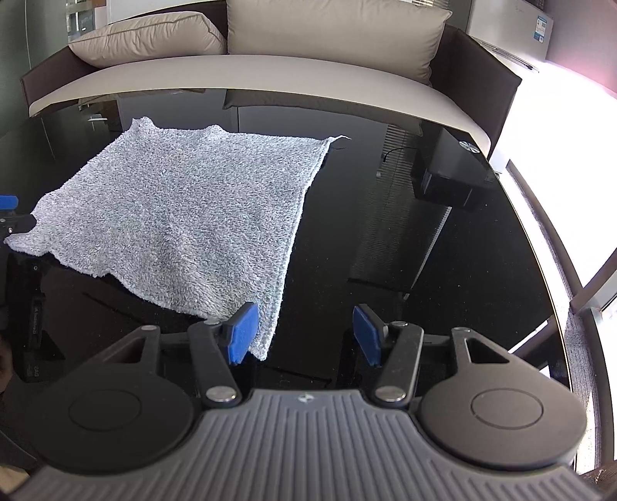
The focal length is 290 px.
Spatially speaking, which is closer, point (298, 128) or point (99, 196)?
point (99, 196)

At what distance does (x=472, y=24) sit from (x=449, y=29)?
5.83 inches

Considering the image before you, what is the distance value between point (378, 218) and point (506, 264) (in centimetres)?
13.7

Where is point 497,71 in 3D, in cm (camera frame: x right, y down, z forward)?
(55.4, -50.3, 58.0)

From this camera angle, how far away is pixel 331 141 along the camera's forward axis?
35.0cm

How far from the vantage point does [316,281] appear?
19.9 centimetres

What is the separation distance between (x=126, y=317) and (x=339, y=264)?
0.16 m

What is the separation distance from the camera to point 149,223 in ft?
0.73

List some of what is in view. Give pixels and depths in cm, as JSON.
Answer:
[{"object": "black box", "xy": [447, 185], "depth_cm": 30.9}]

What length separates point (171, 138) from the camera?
332mm

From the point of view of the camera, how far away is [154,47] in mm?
978

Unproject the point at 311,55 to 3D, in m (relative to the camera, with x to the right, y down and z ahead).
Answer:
(0.019, -0.798, 1.025)

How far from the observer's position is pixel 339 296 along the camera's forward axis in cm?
19.2

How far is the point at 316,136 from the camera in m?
0.36

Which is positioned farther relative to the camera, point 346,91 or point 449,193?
point 346,91

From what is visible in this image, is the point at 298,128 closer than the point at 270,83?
Yes

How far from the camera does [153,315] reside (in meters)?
0.17

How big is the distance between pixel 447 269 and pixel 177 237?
0.722ft
